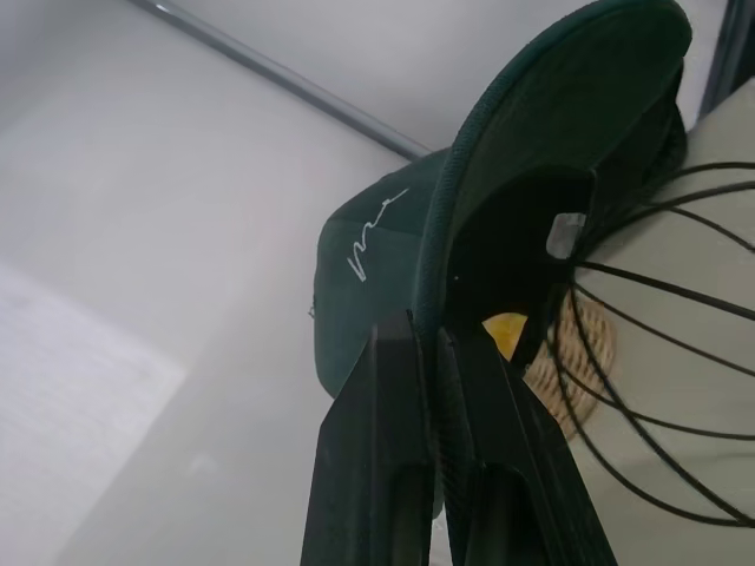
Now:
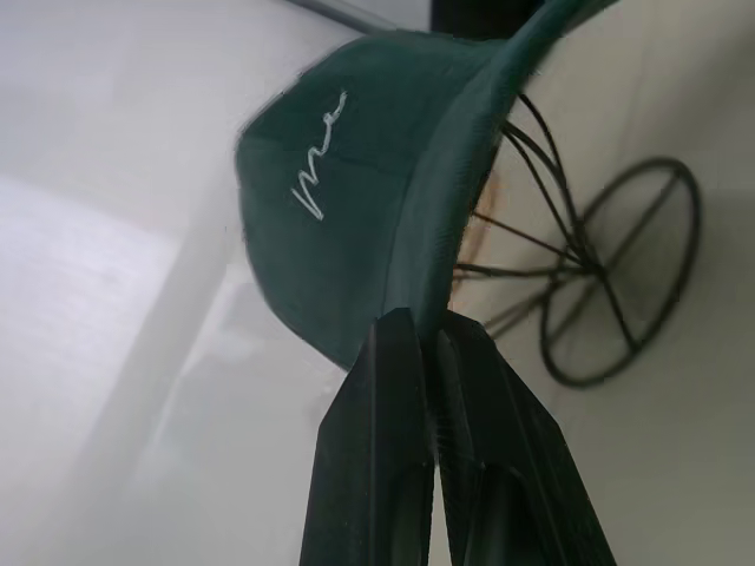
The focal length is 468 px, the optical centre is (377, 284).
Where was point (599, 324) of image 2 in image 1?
out of view
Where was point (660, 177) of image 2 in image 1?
out of view
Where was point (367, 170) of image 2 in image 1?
moved
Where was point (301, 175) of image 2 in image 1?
moved
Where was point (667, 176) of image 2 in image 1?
out of view
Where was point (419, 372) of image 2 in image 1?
on the gripper
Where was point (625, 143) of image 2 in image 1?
out of view
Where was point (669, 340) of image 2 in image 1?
out of view
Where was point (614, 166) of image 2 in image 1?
out of view
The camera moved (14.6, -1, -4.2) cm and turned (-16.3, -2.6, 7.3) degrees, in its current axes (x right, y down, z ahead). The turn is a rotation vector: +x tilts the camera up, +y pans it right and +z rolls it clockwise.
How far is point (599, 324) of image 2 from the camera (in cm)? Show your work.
Match in image 1: out of view, so can't triangulate
Depth by eye ≈ 24.3 cm
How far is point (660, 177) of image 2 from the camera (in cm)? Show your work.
Match in image 1: out of view, so can't triangulate
Depth by eye ≈ 23.4 cm
